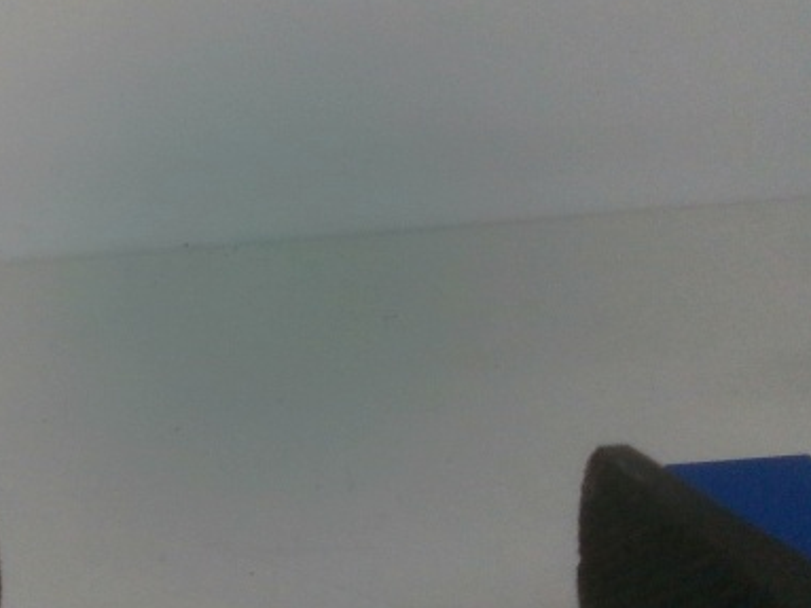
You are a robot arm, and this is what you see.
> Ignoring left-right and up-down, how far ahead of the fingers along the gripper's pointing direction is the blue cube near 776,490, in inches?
Looks like 6.4 inches.
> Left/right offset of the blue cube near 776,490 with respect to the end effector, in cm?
It comes to 16.4 centimetres to the right.
